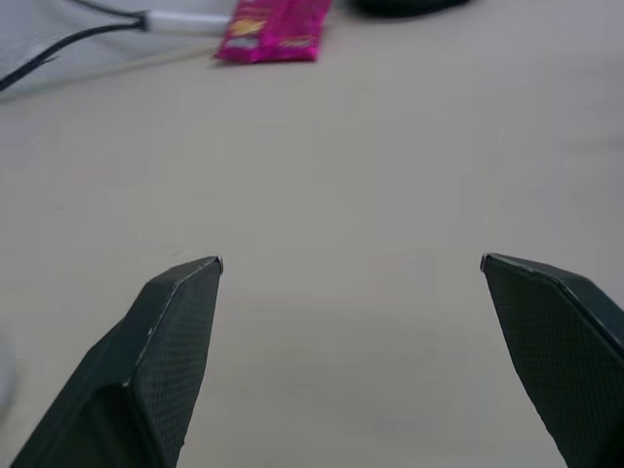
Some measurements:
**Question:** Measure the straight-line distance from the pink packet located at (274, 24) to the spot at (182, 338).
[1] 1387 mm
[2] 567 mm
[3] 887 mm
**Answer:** [2] 567 mm

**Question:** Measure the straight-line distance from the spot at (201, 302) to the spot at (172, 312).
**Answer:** 16 mm

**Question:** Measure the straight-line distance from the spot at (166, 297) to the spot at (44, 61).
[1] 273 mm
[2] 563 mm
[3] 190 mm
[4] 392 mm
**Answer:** [2] 563 mm

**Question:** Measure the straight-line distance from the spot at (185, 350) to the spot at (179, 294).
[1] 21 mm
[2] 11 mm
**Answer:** [2] 11 mm

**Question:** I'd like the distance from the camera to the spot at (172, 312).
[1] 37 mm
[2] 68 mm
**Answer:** [2] 68 mm

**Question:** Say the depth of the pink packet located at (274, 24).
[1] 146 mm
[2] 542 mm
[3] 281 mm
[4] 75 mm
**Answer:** [2] 542 mm

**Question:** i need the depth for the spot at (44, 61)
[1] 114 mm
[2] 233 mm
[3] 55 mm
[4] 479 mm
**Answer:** [4] 479 mm

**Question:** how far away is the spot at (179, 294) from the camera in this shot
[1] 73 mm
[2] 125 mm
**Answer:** [1] 73 mm

